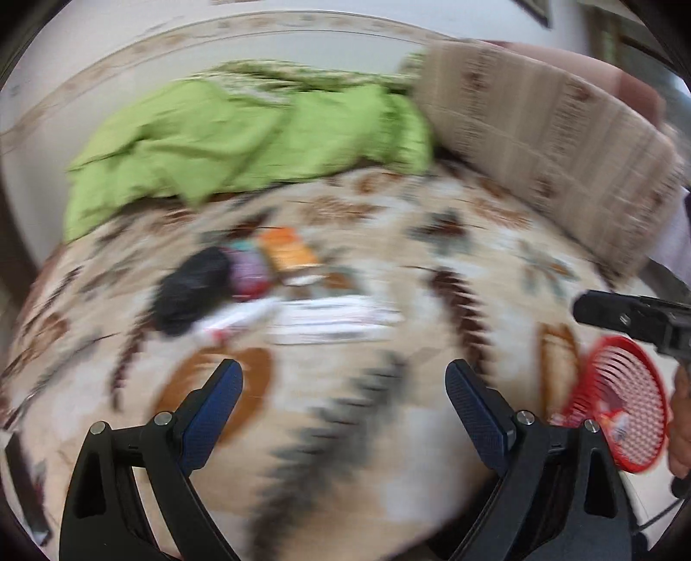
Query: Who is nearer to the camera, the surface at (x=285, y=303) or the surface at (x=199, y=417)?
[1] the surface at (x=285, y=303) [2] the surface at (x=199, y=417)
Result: 2
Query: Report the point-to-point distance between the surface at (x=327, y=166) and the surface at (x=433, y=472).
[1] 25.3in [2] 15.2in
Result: 1
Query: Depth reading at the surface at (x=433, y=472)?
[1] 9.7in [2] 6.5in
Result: 2
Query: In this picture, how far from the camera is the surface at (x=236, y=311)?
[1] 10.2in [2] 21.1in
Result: 1
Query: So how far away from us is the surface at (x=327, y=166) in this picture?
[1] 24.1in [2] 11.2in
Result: 1
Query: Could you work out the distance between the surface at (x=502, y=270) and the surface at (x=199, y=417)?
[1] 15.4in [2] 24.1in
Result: 1
